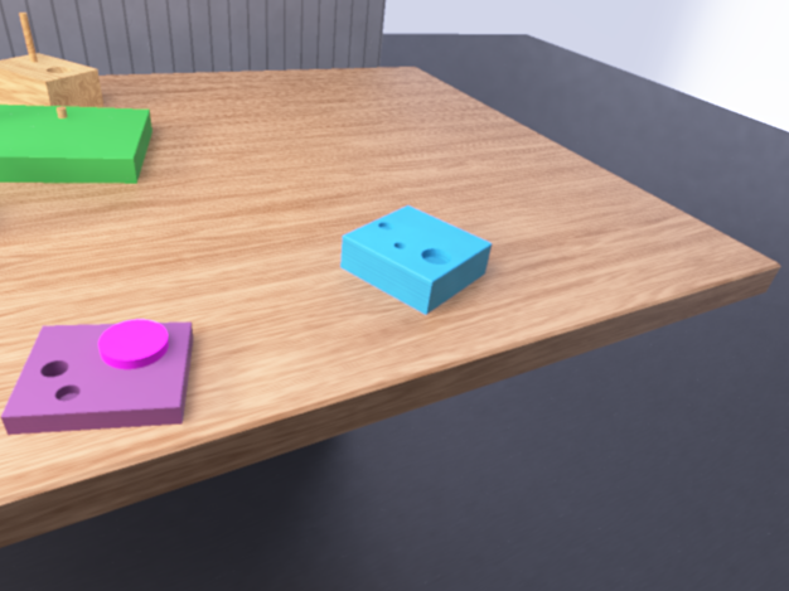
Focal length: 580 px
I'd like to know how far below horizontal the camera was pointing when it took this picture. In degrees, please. Approx. 35 degrees.
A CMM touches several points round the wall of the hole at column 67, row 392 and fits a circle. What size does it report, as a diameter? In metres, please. Approx. 0.011 meters.
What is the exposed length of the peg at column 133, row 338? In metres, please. Approx. 0.006 meters.
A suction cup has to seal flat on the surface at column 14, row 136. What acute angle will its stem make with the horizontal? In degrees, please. Approx. 90 degrees.
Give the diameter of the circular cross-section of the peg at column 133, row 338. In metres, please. Approx. 0.032 meters.
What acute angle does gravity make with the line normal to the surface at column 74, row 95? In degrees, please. Approx. 90 degrees.
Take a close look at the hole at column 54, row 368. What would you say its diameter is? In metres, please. Approx. 0.012 meters.
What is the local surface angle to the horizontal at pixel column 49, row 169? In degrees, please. Approx. 90 degrees.
